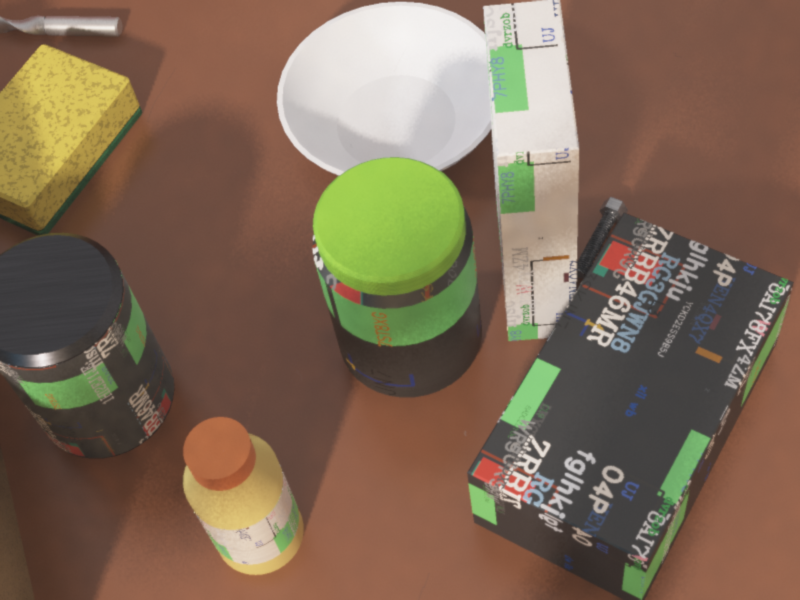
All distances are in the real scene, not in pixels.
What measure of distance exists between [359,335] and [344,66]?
222 mm

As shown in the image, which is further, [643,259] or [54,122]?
[54,122]

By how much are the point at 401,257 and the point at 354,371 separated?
10.9cm

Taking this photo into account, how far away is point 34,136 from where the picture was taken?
791 mm

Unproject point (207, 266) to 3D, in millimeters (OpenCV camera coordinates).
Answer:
(-109, -19, 772)

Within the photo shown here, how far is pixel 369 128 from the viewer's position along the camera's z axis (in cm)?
80.7

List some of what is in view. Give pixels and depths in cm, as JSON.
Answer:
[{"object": "jar", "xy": [399, 275], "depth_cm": 61.8}, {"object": "can", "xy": [80, 346], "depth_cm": 62.6}]

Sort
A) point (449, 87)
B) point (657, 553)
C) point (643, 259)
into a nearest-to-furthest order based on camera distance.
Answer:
point (657, 553) → point (643, 259) → point (449, 87)

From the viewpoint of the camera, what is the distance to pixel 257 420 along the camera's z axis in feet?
2.36

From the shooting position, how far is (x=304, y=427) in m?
0.71

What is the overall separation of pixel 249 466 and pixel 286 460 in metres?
0.10

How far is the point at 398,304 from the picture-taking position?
0.63 meters

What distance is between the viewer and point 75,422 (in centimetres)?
67.5

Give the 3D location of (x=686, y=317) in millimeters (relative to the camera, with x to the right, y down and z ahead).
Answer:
(137, 8, 653)

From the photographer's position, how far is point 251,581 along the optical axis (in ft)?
2.21

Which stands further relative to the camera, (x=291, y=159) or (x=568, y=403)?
(x=291, y=159)

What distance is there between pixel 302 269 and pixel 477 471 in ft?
0.64

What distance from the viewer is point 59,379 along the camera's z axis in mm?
637
